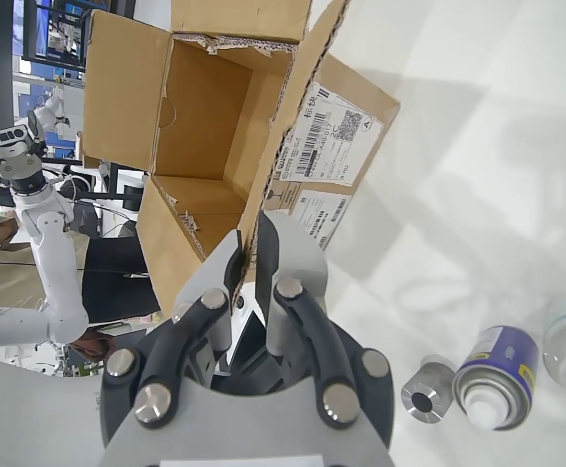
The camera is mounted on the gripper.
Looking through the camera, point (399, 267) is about 29.8 cm away.
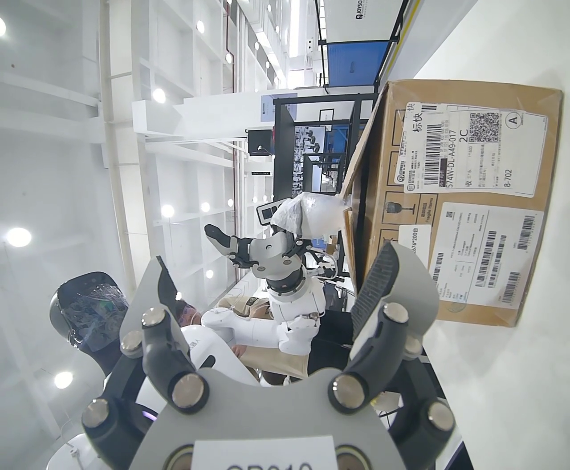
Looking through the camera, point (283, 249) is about 29.0 cm away.
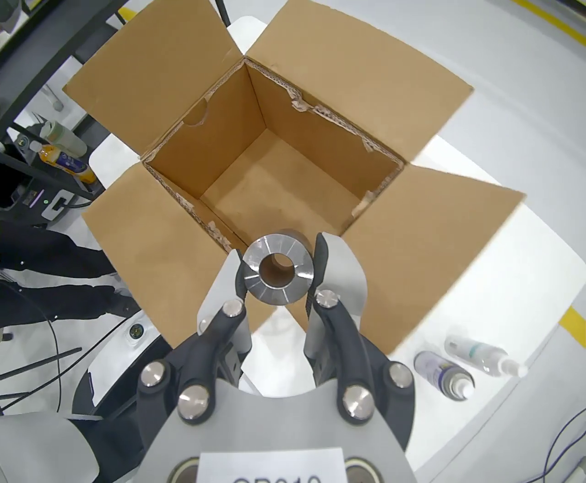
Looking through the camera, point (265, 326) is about 41.7 cm away.
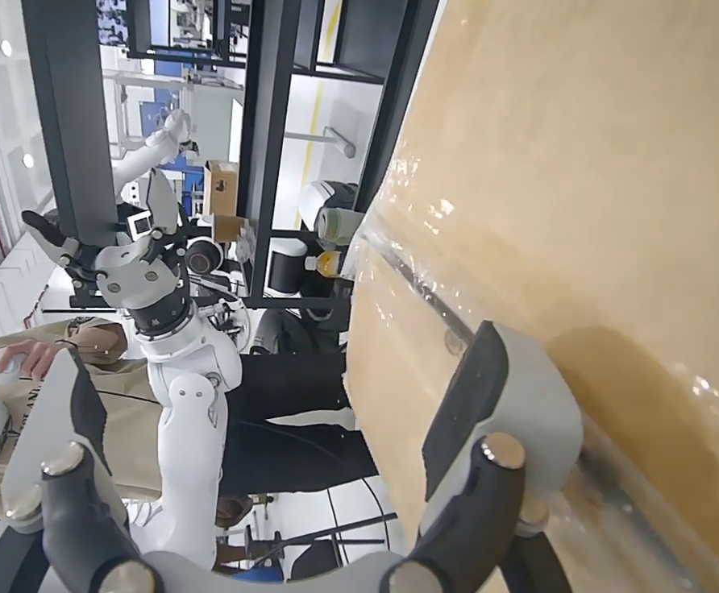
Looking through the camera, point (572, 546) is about 12.1 cm away.
